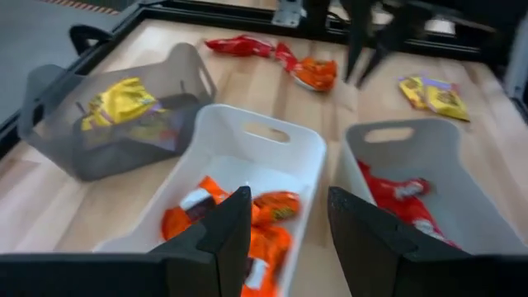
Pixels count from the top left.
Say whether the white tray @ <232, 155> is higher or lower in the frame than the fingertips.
Higher.
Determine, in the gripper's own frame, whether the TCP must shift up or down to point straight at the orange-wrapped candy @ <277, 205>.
Down.
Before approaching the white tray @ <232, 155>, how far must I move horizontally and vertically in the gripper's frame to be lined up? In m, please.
Left: 0.054 m, down: 0.066 m.
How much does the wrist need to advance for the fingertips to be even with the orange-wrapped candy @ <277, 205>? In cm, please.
14.8 cm.
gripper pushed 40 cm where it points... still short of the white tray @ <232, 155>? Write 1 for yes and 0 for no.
0
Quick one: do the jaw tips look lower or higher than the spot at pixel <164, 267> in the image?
Higher.
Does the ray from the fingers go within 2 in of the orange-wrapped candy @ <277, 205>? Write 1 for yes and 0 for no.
0
